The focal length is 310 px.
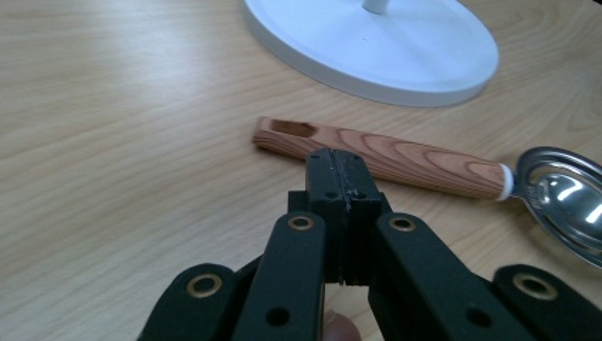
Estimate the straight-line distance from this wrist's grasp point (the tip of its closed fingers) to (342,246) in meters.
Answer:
0.038

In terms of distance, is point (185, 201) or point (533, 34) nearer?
point (185, 201)

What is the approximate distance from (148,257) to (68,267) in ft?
0.081

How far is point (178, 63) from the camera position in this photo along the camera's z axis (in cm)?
17.6

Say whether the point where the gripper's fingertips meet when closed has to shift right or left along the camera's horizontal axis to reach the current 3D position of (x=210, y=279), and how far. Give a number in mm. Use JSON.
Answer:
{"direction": "left", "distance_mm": 27}

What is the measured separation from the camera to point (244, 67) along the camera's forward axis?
0.609 feet

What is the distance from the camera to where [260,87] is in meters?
0.178

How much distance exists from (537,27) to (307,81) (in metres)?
0.296

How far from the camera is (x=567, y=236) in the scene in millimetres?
143

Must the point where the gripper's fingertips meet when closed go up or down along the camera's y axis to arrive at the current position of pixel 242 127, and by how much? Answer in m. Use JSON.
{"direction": "up", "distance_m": 0.024}

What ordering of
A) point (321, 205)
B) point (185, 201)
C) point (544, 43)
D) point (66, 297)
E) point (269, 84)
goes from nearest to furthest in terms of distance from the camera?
1. point (321, 205)
2. point (66, 297)
3. point (185, 201)
4. point (269, 84)
5. point (544, 43)

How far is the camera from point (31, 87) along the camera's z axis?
145mm

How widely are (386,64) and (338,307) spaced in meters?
0.154

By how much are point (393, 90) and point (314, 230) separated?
143 mm

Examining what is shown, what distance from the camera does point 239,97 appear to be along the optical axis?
0.169 meters

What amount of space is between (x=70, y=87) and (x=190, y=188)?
0.085 metres

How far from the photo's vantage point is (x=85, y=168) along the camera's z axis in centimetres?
12.6

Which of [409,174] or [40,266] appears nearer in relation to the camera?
[40,266]

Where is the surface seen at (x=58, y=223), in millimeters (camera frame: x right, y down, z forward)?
(-88, 19, 111)

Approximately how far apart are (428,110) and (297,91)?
0.277ft

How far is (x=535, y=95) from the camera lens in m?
0.234

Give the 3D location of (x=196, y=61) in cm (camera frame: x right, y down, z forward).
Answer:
(-6.1, -6.4, 18.0)

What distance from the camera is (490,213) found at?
15.3 cm

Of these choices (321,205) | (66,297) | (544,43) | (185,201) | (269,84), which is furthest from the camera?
(544,43)

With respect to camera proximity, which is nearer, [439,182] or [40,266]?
[40,266]

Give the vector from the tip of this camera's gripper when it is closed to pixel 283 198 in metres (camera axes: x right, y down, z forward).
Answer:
(-0.018, 0.010, 0.024)

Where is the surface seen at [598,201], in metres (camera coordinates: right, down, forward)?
(0.152, 0.015, 0.156)
